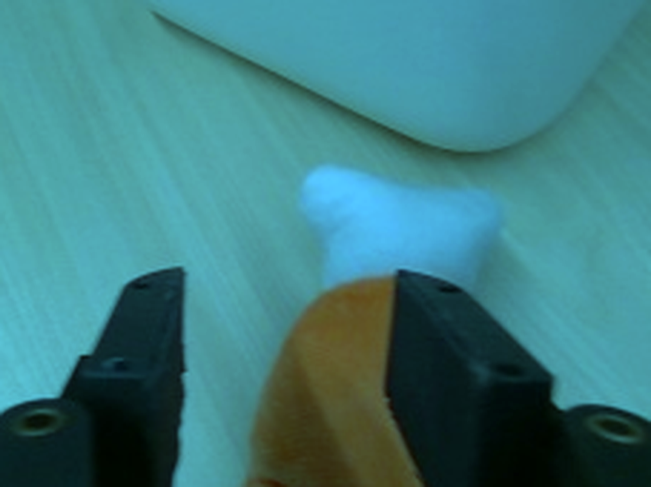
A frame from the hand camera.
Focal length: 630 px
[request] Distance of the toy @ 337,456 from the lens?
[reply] Roughly 118 mm.
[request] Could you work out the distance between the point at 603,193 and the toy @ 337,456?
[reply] Roughly 132 mm.
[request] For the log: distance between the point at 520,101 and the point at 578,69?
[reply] Roughly 18 mm.
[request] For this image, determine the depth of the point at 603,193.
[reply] Roughly 206 mm.
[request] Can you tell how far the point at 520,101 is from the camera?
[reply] Roughly 184 mm.
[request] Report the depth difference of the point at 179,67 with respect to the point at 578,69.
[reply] Roughly 37 mm.
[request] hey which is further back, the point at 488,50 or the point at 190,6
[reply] The point at 190,6.
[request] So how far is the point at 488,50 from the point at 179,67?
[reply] Roughly 111 mm.
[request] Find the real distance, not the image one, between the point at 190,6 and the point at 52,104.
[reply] Roughly 60 mm.
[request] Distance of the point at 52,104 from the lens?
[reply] Roughly 215 mm.
